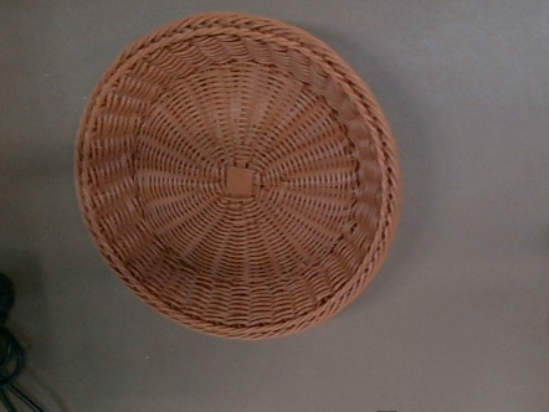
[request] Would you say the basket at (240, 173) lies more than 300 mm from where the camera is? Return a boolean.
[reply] true
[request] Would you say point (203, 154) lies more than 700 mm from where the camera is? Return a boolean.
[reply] false
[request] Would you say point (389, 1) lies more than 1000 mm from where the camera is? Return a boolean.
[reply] false
